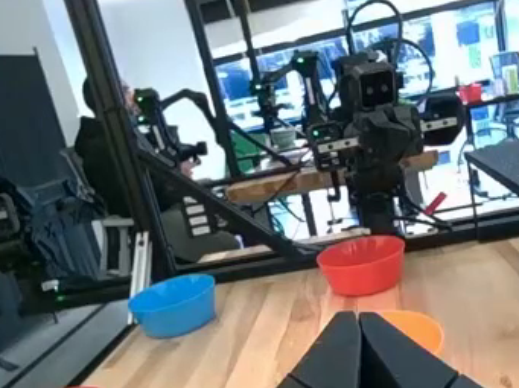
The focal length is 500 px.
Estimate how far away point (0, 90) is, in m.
2.99
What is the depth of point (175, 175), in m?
0.76
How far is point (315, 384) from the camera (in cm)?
7.2
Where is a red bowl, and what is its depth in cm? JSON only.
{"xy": [358, 274], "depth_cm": 62.6}
